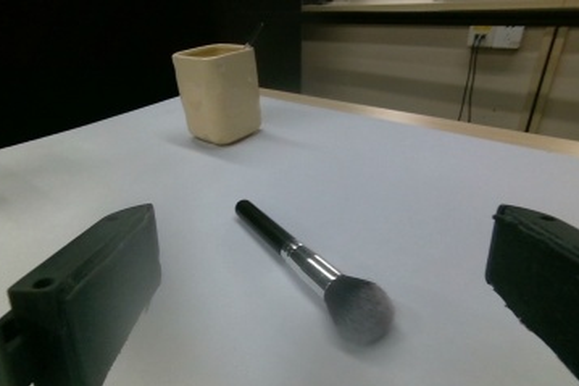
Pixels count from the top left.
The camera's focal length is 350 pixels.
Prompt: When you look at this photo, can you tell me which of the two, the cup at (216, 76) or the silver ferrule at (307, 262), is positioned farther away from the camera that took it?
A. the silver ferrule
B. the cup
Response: B

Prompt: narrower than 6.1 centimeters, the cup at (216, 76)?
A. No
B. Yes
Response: A

